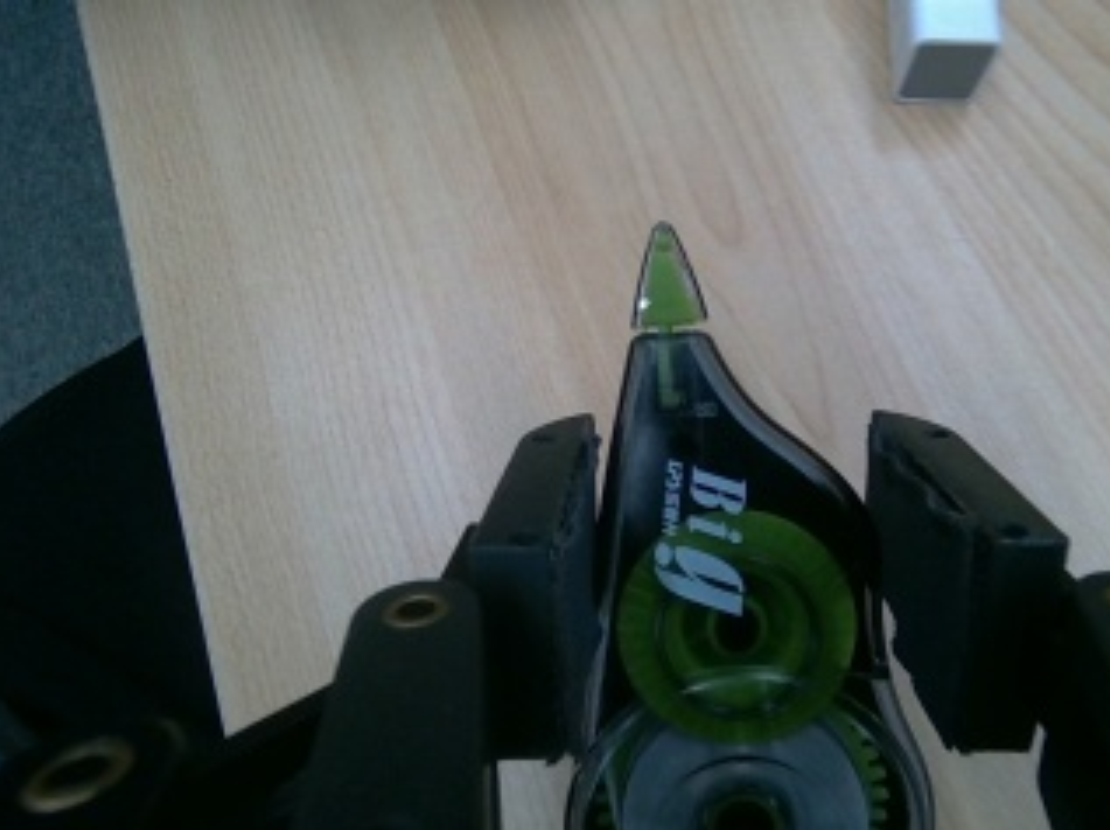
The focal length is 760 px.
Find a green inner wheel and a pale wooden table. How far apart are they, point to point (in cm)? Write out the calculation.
Green inner wheel: pixel (726, 579), depth ≈ 7.8 cm
Pale wooden table: pixel (369, 225), depth ≈ 16.9 cm
Gap in the image plane ≈ 9.4 cm
Depth gap = 16.9 − 7.8 = 9.1 cm
Total distance = √(gap in the image plane² + depth gap²) = √(9.4² + 9.1²) = 13.1 cm
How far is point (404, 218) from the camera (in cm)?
16.9
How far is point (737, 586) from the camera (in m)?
0.077
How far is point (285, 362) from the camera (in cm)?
15.9
